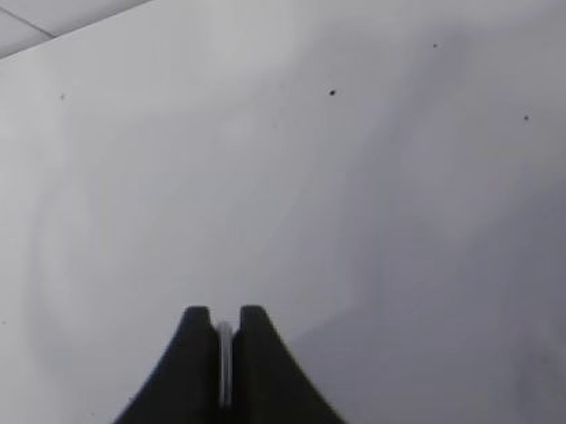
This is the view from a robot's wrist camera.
### Tell me the distance from the camera to the point at (443, 127).
1) 11.4 cm
2) 30.7 cm
3) 18.7 cm
4) 50.4 cm
3) 18.7 cm

### What's the depth to the point at (546, 337)?
1) 10.2 cm
2) 15.7 cm
2) 15.7 cm

### How far is the point at (352, 387) to the point at (159, 270)?
1) 9.2 cm
2) 15.9 cm
3) 3.0 cm
4) 5.3 cm
1) 9.2 cm

### Give the 3D distance separating the point at (253, 32) and the point at (546, 337).
1) 8.1 cm
2) 2.5 cm
3) 14.6 cm
4) 4.5 cm
3) 14.6 cm

### what depth is the point at (352, 387) at
1) 8.5 cm
2) 4.0 cm
3) 18.2 cm
3) 18.2 cm

### So is the point at (159, 270) further from the camera than 10 cm, would you say?
1) Yes
2) No
1) Yes

